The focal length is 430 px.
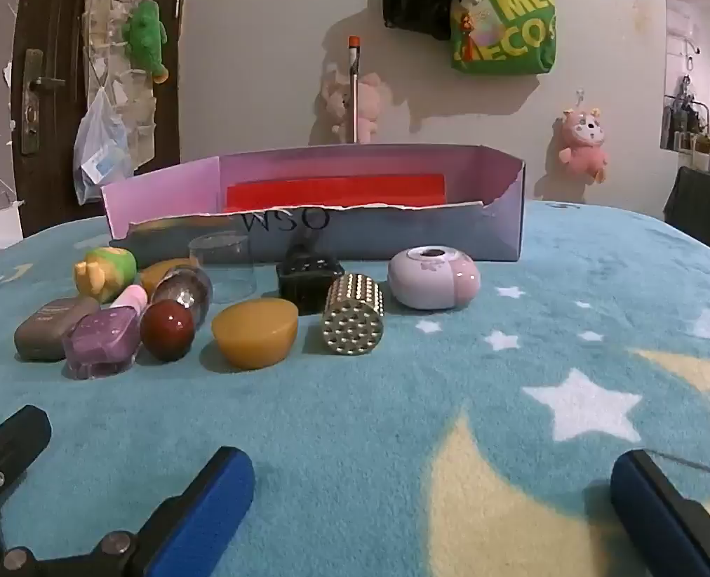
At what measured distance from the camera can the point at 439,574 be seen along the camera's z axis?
7.9 centimetres

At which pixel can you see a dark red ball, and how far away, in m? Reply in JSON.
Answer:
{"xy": [169, 329], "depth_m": 0.175}

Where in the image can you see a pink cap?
(133, 298)

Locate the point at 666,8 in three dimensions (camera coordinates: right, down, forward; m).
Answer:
(1.034, -1.071, 0.999)

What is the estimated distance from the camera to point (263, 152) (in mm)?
486

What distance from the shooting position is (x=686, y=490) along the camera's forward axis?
0.277ft

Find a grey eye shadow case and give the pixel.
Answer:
[55, 329]

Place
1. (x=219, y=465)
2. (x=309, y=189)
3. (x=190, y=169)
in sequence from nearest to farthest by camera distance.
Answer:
(x=219, y=465)
(x=190, y=169)
(x=309, y=189)

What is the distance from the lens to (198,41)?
1331 millimetres

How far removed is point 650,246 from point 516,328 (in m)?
0.232

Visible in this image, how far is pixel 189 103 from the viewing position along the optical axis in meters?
1.423

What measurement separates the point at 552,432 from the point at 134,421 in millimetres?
147

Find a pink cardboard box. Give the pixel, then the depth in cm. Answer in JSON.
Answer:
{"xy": [502, 210], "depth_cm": 26.0}

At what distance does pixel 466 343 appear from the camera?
178mm

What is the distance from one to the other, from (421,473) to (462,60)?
126.9 centimetres

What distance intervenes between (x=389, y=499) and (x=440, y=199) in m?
0.394

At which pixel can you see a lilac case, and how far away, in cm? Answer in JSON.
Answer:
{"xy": [102, 340], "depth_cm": 16.9}

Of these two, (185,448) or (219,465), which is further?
(185,448)

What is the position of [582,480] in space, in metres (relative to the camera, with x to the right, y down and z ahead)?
(0.062, 0.053, 0.098)

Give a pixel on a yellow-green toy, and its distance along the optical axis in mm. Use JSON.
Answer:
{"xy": [106, 271], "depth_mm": 249}

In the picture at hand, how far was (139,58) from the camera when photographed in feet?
3.465

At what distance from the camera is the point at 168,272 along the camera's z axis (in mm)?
206

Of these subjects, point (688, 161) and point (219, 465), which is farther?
point (688, 161)
